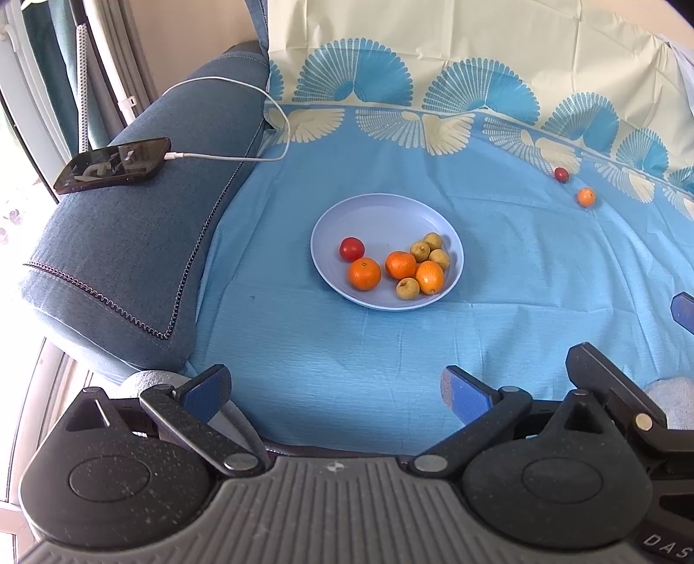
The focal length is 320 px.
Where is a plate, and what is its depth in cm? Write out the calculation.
Location: (386, 222)
Edge pixels: (311, 252), (463, 252)
Size in the image = 463 - 311 = 152 px
Physical size ~ 19.0 cm
Distance from the camera = focal length * physical size / size in the image = 320 * 19.0 / 152 = 40.0 cm
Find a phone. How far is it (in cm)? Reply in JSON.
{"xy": [129, 163], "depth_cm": 28.6}
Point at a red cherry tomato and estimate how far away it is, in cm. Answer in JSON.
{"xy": [352, 249], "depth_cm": 38.4}
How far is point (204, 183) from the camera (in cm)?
37.8
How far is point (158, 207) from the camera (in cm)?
30.0
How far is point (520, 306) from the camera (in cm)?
35.7
